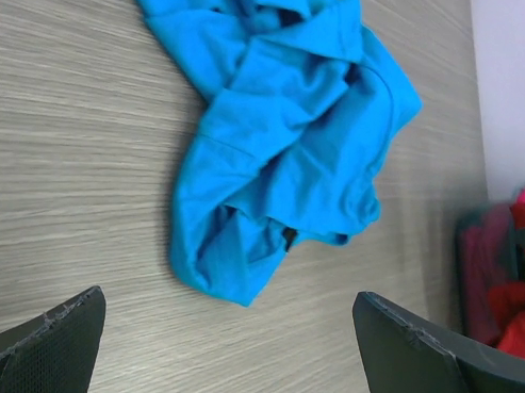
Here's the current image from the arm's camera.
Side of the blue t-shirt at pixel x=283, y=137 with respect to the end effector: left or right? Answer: Right
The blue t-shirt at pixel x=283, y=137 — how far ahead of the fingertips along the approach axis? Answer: 0.145 metres
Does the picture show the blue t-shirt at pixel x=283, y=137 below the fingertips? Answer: No
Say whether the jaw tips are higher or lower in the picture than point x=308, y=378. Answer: Higher
